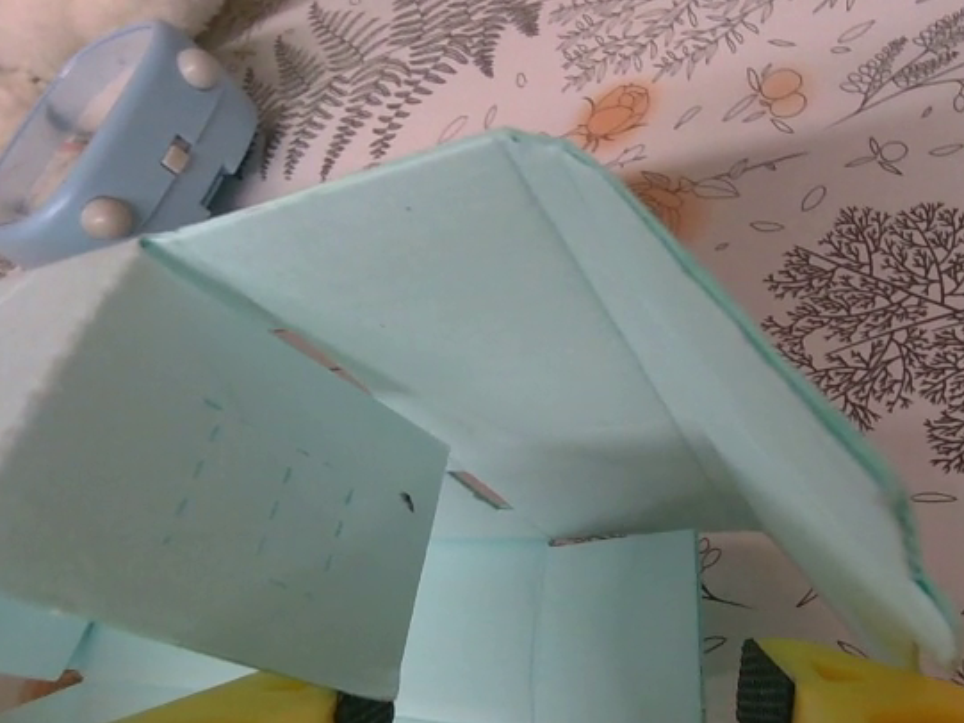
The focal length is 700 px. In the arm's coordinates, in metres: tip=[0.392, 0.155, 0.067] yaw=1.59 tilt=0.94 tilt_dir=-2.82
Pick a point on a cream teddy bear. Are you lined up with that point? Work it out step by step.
Cream teddy bear: at (36, 22)
Going straight down, the gripper lands at: (642, 687)
Gap right in the picture ≈ -0.204 m
Gap up in the picture ≈ 0.239 m
Picture right, in the arm's axes = (cos(yaw), sin(yaw)) = (cos(1.59), sin(1.59)) = (-0.019, 1.000)
Picture up, in the arm's axes = (-sin(yaw), cos(yaw)) = (-1.000, -0.019)
Move = gap right × picture right + gap up × picture up = -0.204 × (-0.019, 1.000) + 0.239 × (-1.000, -0.019) = (-0.235, -0.209) m
Target = tip + move = (0.392, 0.155) + (-0.235, -0.209) = (0.157, -0.054) m
Distance to move = √((-0.235)² + (-0.209)²) = 0.314 m
Lined up (within 0.02 m)? 0.314 ≥ 0.02, so no
